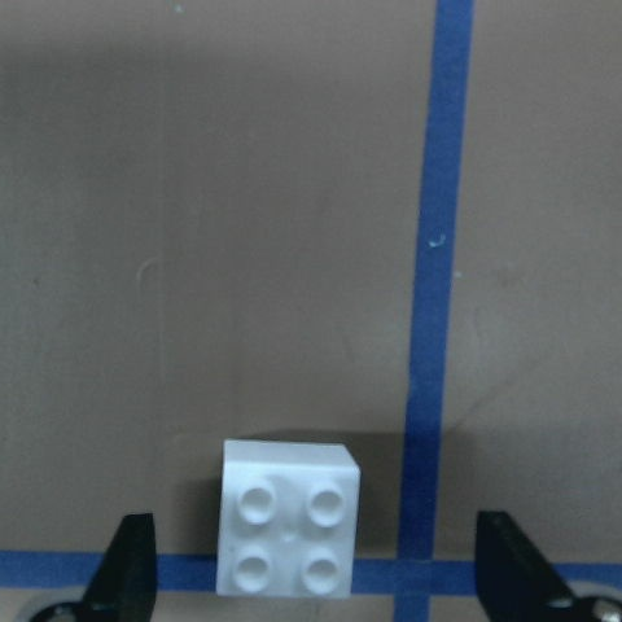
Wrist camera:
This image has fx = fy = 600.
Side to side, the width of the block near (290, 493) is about 3.2 cm.
